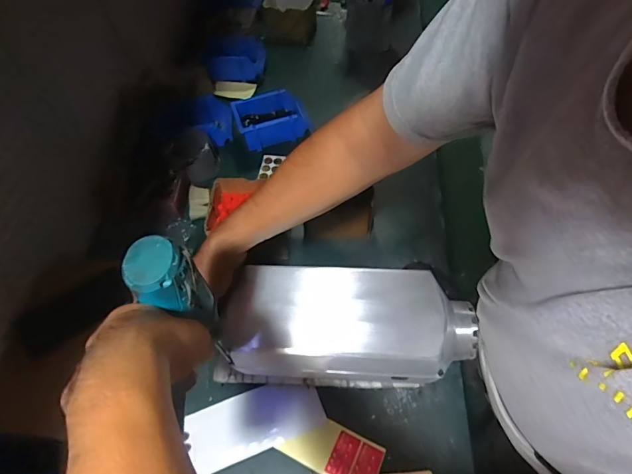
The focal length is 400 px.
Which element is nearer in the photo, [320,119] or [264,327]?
[264,327]

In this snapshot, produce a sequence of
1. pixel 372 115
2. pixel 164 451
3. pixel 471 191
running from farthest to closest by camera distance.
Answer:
pixel 471 191
pixel 372 115
pixel 164 451

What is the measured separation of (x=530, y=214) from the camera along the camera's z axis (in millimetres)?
243

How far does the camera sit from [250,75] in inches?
45.96

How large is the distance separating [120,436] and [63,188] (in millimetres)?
754

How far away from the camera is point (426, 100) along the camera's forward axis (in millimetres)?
321

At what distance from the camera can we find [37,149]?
2.379ft

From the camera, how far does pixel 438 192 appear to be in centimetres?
88.0

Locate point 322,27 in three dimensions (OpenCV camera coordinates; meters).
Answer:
(0.021, -0.708, 1.336)

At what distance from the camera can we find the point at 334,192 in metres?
0.444

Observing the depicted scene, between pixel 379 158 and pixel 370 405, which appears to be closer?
pixel 379 158

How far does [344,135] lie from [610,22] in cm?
24.4

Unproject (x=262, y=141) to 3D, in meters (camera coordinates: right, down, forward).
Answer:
(-0.130, -0.233, 0.964)

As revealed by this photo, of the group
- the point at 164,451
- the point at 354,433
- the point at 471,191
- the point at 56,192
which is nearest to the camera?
the point at 164,451

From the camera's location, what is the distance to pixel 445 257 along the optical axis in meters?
0.908

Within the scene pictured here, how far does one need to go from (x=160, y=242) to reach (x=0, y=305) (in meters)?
0.517

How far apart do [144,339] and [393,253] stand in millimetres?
622

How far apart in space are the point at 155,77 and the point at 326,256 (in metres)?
0.650

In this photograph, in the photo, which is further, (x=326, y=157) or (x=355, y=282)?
(x=355, y=282)

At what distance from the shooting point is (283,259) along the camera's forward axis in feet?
2.622

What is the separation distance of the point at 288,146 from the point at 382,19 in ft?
1.431

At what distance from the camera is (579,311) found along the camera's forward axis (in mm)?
215

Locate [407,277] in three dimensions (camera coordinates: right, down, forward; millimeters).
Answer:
(128, 56, 552)
